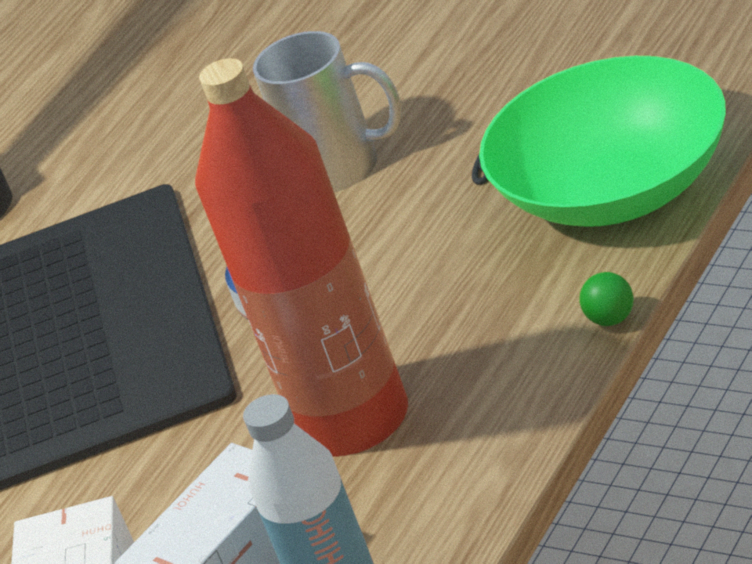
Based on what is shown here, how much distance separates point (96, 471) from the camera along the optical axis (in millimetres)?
1856

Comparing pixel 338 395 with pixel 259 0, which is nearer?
pixel 338 395

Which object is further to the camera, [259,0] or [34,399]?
[259,0]

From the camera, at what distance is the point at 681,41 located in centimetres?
209.1

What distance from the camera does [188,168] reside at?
2150mm

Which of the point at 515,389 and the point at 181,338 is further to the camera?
the point at 181,338

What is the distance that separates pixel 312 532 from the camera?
5.221 feet

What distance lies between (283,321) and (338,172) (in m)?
0.352

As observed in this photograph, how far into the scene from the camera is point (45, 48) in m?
2.387

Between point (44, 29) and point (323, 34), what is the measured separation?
1.556 ft

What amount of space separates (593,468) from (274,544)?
1230 mm

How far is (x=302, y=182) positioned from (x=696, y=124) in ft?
1.384

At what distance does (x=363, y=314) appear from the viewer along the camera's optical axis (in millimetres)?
1742

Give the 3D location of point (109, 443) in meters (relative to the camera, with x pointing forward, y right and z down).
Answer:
(1.867, -0.201, 0.122)

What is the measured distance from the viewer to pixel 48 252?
2084 mm

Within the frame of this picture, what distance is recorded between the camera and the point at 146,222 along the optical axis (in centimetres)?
207.9

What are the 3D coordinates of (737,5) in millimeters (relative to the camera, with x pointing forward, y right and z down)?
(2110, 308, -235)
